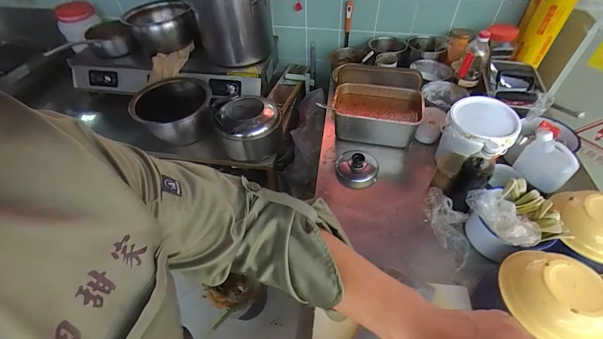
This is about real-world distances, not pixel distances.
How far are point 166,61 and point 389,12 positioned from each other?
0.878m

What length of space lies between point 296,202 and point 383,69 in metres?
0.750

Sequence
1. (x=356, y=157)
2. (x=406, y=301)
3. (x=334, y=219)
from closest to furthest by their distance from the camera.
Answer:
(x=406, y=301) < (x=334, y=219) < (x=356, y=157)

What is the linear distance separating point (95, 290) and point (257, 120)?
0.838m

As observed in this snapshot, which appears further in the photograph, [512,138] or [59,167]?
[512,138]

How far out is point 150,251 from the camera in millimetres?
226

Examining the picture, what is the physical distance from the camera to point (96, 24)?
4.223 feet

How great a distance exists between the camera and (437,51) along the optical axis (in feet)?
3.542

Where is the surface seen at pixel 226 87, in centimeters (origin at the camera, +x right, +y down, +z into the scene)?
(-29.5, -32.2, 119.2)

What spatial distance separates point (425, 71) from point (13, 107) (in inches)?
45.77

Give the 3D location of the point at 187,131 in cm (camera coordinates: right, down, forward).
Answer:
(-41.3, -13.8, 110.3)

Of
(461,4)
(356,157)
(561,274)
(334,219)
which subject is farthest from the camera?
(461,4)

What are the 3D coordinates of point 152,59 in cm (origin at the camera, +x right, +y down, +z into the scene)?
(-60.3, -44.4, 122.9)

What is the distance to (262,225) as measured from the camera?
1.132 ft

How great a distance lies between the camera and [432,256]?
2.411 feet

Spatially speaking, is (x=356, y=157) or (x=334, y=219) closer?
(x=334, y=219)

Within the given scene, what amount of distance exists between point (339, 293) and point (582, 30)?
1.147 meters

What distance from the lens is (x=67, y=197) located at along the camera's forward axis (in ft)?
0.626

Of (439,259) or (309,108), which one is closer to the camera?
(439,259)

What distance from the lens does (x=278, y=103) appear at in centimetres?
124.0

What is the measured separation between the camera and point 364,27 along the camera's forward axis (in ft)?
3.897

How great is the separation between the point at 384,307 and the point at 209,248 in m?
0.191

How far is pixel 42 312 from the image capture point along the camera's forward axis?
167mm
